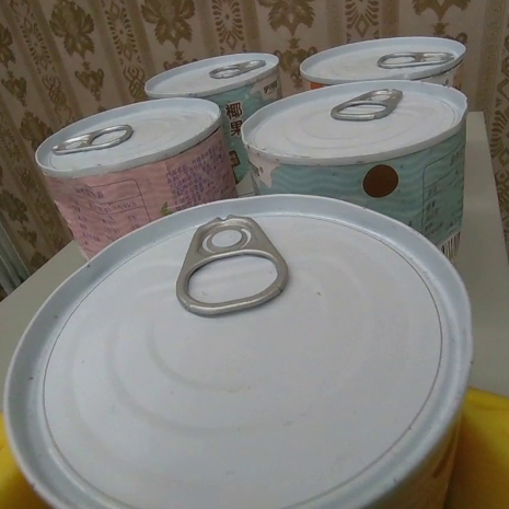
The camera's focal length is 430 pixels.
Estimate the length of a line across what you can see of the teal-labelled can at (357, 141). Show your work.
True size ≈ 7.6 cm
Edges: (261, 109), (464, 178)
Apparent size = √((464 - 261)² + (178 - 109)²) = 214 px
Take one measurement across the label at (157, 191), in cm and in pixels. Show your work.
True size ≈ 7.0 cm
Edges: (63, 218), (231, 171)
Apparent size = √((231 - 63)² + (218 - 171)²) = 174 px
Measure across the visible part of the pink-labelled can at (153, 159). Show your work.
True size ≈ 7.1 cm
Edges: (54, 201), (222, 131)
Apparent size = √((222 - 54)² + (201 - 131)²) = 182 px
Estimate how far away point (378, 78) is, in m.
0.173
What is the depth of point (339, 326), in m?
0.070
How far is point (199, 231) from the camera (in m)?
0.097
